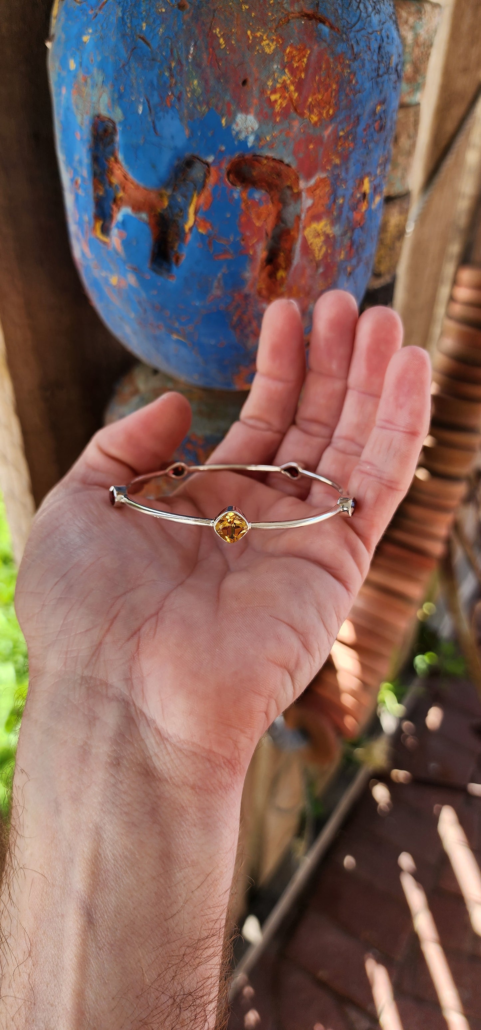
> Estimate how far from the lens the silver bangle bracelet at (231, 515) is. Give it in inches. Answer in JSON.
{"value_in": 8.5}
